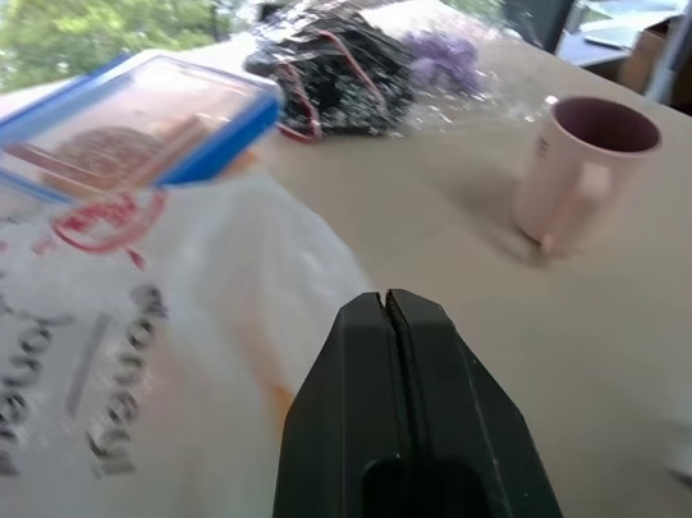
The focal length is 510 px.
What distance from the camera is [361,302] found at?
0.088 m

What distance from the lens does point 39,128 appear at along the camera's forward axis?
0.317 meters

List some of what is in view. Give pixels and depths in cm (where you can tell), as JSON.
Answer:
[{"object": "plastic bag", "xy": [105, 392]}, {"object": "worktop", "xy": [439, 210], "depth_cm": 39.5}]

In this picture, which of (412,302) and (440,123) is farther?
(440,123)

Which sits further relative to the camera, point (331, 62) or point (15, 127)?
point (331, 62)

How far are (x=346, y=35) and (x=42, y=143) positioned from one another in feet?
0.867

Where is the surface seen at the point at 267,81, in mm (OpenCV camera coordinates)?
(-59, -133, 379)

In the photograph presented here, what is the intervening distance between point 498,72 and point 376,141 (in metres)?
0.191

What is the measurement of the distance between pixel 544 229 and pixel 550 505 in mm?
340

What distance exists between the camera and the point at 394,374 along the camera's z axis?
68 mm

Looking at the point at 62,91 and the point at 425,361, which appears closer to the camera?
the point at 425,361

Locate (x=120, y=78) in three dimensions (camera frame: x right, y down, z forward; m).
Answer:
(-0.166, -0.134, 0.370)

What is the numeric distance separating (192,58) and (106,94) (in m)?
0.079

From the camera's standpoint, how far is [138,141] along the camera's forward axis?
313mm

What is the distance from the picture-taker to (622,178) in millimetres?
330

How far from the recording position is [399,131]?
0.454m

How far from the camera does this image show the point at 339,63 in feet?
1.424

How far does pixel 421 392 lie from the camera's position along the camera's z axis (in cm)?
6.3
